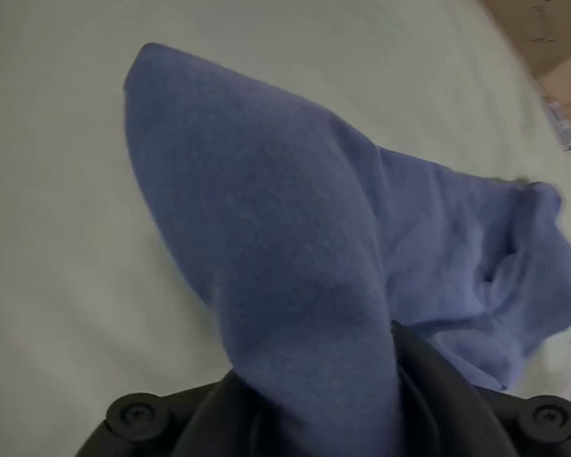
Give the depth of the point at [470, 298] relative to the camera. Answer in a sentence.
The distance between the lens and the point at [470, 298] is 16.6 cm.

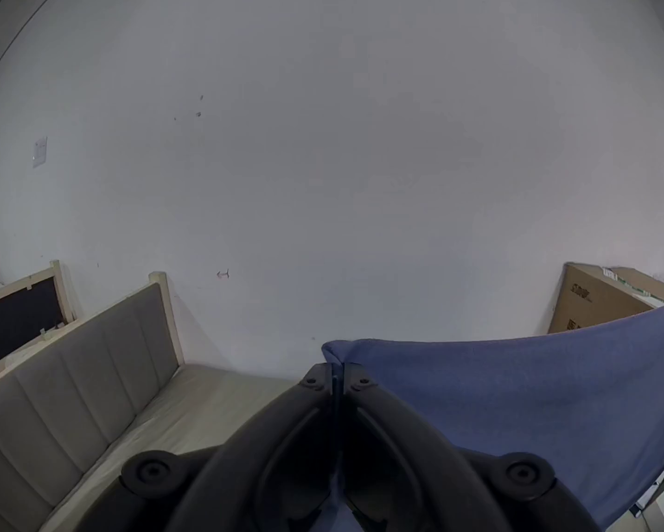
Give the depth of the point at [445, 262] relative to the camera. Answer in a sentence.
The distance between the lens and the point at [445, 262] is 77.9 cm.

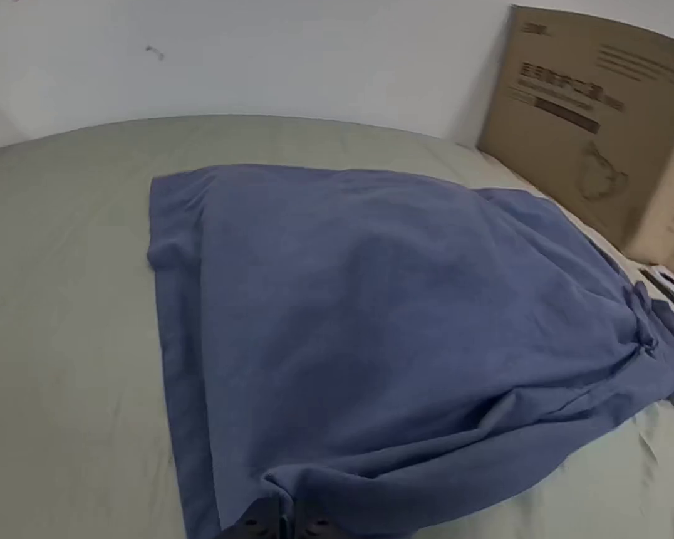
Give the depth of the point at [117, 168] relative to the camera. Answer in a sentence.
The distance between the lens and the point at [117, 168] is 43.0 cm.

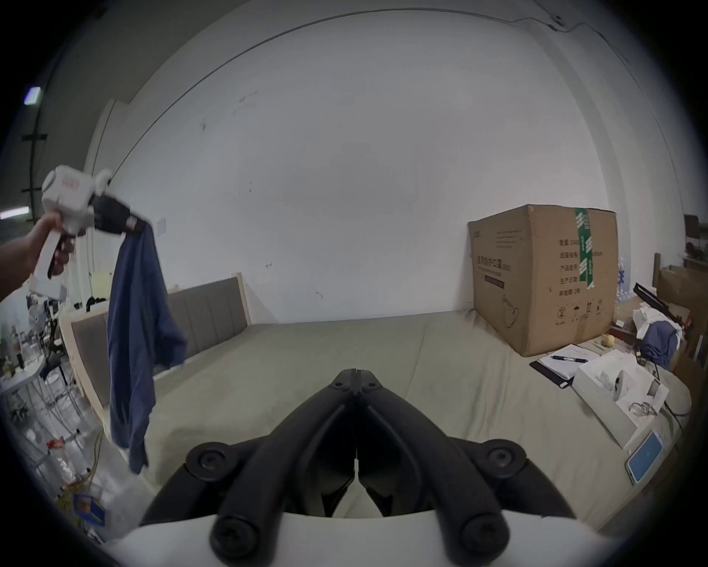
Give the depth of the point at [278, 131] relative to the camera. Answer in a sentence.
The distance between the lens and the point at [278, 131] is 114.8 cm.

